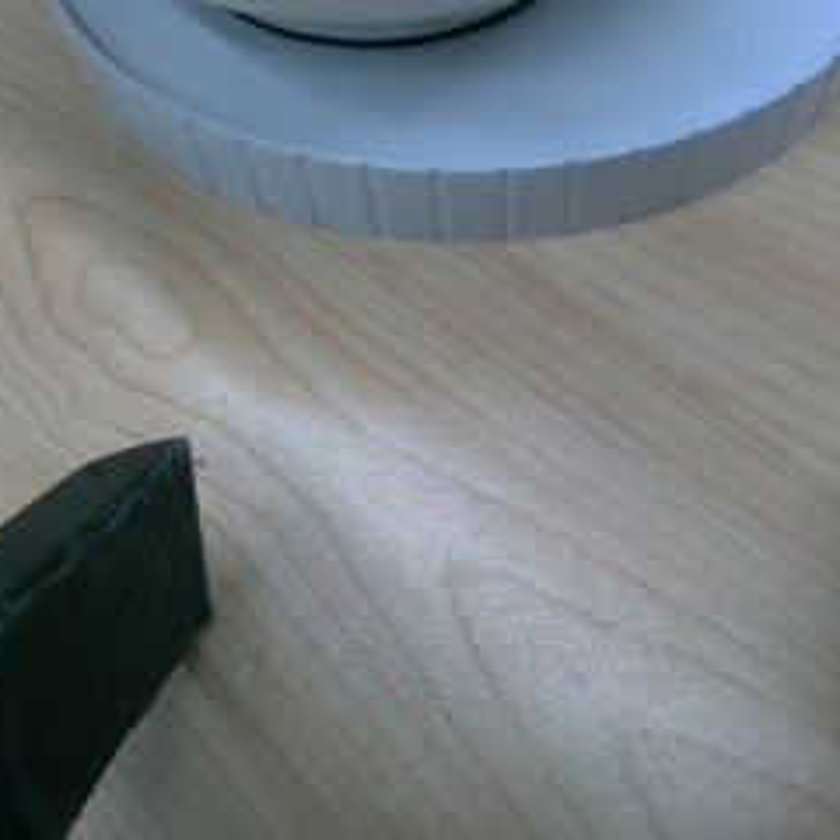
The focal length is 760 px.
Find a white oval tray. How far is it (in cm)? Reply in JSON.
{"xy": [558, 124], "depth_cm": 11.8}
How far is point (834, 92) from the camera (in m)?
0.132
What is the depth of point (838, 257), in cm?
12.2
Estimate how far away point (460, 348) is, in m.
0.114
